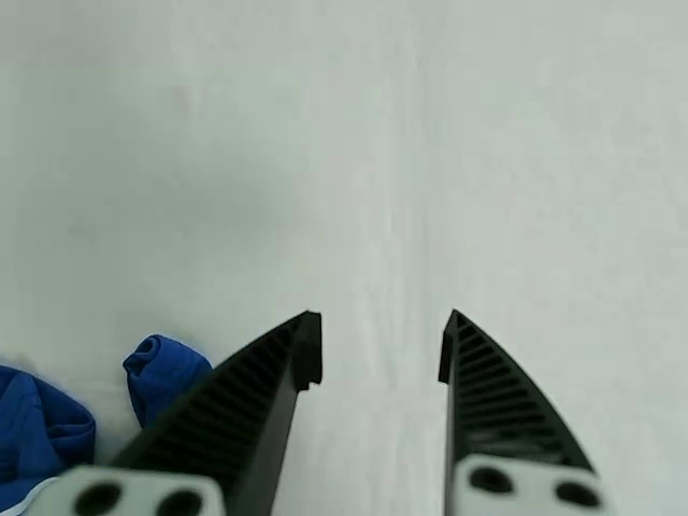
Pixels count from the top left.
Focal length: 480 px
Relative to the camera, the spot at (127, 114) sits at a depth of 9.8 in.
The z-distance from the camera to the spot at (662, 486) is 8.3 in.
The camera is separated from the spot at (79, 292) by 10.0 in.
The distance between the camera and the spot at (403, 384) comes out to 9.0 in.
